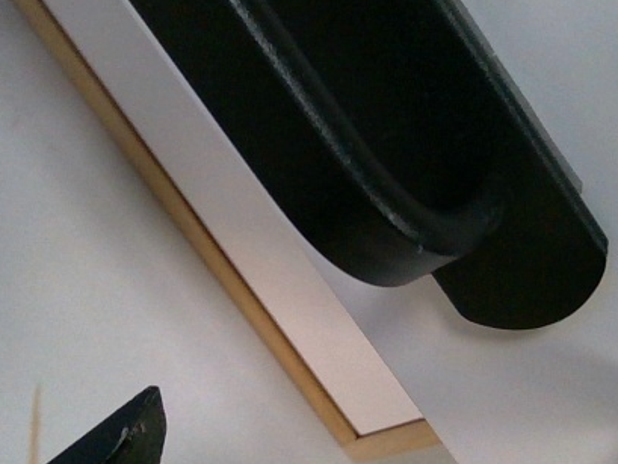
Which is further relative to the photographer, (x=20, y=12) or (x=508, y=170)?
(x=20, y=12)

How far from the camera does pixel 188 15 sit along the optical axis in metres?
0.072

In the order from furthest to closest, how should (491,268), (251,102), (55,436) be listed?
(55,436)
(491,268)
(251,102)

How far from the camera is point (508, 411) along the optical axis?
0.115m

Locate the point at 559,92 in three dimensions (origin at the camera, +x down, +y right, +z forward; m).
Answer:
(-0.021, 0.037, 0.088)

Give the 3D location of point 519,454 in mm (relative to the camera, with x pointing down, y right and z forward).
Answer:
(46, 43, 118)

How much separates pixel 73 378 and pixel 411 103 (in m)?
0.170

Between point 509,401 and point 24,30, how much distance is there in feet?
0.817

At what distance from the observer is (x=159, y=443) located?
10.0 centimetres

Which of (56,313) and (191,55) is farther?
(56,313)

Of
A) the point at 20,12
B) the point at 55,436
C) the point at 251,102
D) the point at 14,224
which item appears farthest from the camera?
the point at 20,12

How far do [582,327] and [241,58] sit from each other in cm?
7.1

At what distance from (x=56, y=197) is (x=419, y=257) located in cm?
19.9

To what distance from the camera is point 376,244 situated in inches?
2.88

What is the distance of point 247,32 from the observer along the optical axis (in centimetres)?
6.9

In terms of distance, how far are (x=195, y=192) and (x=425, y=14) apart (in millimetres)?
179

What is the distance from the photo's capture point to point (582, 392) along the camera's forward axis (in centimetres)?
10.4

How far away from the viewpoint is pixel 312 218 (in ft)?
0.244

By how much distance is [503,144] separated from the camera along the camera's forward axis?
8.7cm

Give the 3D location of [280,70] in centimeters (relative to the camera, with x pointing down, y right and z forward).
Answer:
(-1.8, -0.3, 6.9)

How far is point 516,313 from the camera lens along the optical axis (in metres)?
0.099
